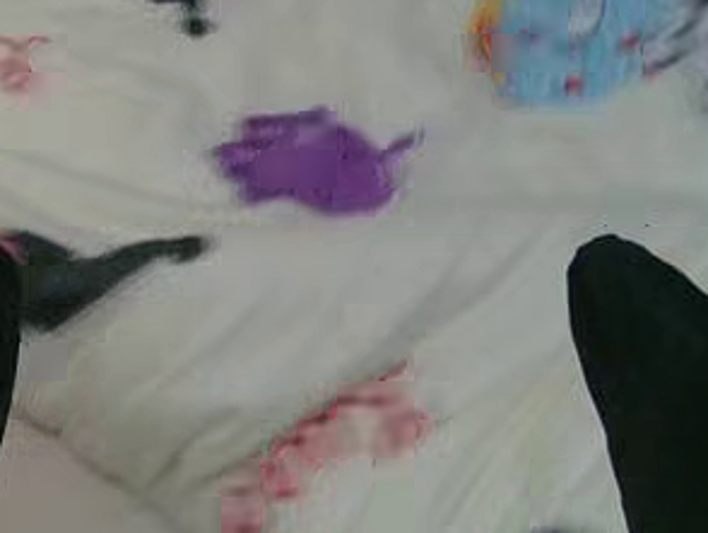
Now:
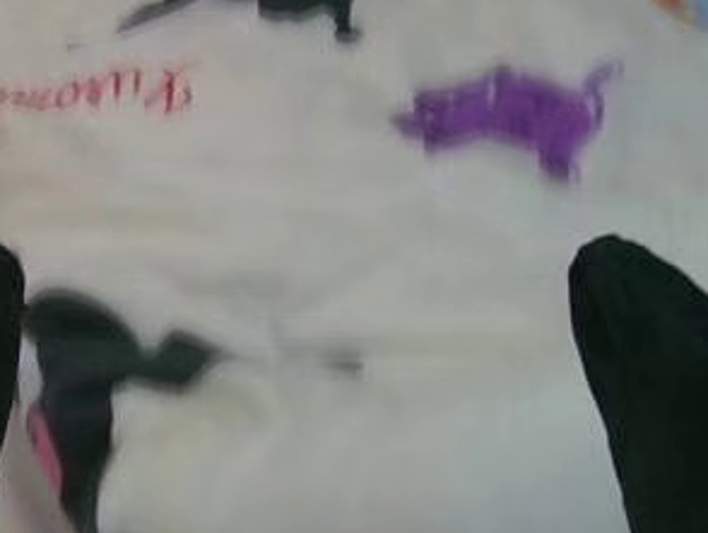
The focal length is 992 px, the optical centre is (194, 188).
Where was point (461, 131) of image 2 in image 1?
[273, 180]
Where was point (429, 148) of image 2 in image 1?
[244, 191]
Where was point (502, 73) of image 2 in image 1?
[320, 118]
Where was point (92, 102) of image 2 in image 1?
out of view
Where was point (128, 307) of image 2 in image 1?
out of view
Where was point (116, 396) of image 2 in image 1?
out of view
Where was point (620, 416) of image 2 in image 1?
on the gripper
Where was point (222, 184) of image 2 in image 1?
[51, 198]
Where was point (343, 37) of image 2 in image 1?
[191, 29]
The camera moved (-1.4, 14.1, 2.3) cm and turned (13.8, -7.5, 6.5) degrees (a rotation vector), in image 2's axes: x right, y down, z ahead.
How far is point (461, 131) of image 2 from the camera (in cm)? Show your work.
Same point in image 1: (273, 180)
Lens distortion: small
Corrected for the turn = (273, 180) rotated by (-13.8, 7.5, -6.5) degrees = (423, 408)
Parallax in y = 408 − 131 = 277 px
Pixels from centre = 408 − 188 = 220 px
Depth = (focal length × move down − pixels from centre × move ahead) / parallax = (992 × 14.1 − 220 × 2.3) / 277 = (13987.2 − 506) / 277 = 13481.2 / 277 = 48.7 cm
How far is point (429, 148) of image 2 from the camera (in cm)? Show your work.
Same point in image 1: (244, 191)
Lens distortion: small
Corrected for the turn = (244, 191) rotated by (-13.8, 7.5, -6.5) degrees = (394, 423)
Parallax in y = 423 − 148 = 275 px
Pixels from centre = 423 − 188 = 235 px
Depth = (focal length × move down − pixels from centre × move ahead) / parallax = (992 × 14.1 − 235 × 2.3) / 275 = (13987.2 − 540.5) / 275 = 13446.7 / 275 = 48.9 cm
